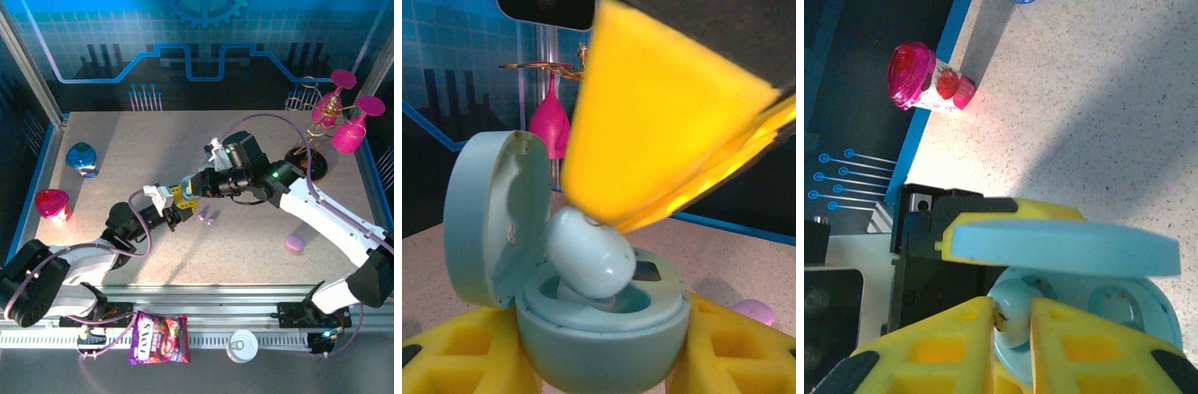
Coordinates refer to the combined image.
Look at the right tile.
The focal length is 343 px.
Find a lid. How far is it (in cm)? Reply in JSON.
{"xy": [1063, 248], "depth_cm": 6.9}
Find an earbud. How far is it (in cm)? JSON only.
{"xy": [1010, 320], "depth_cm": 9.1}
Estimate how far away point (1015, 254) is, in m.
0.073
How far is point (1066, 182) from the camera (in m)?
0.397
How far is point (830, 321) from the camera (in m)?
0.115
